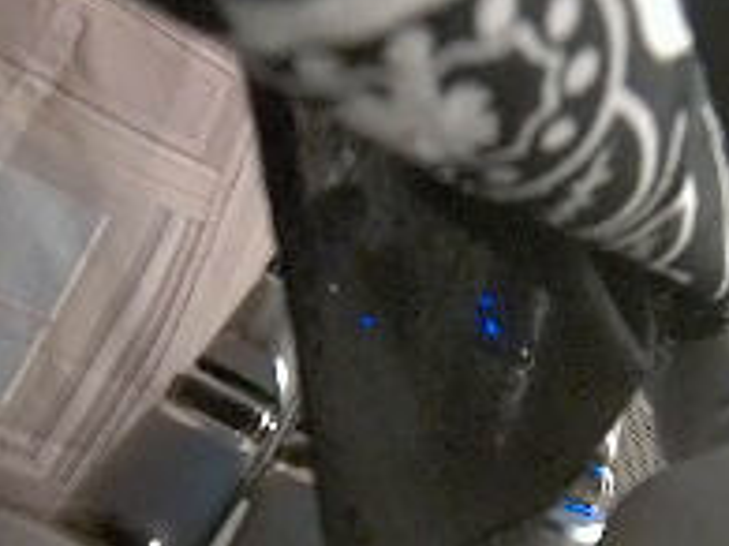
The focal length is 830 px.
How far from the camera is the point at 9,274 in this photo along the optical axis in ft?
1.980

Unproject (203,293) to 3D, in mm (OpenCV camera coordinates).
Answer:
(-117, 19, 663)

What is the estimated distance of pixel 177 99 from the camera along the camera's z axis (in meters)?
0.594

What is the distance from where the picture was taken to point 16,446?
667 mm

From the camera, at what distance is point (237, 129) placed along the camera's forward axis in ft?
2.071

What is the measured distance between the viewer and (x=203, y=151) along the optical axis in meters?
0.621

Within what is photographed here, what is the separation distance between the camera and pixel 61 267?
0.608 metres

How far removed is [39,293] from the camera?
61.3 cm

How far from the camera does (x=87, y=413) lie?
26.19 inches

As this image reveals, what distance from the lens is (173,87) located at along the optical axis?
590 millimetres

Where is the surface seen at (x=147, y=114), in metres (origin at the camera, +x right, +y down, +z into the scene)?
(-0.133, -0.088, 0.588)
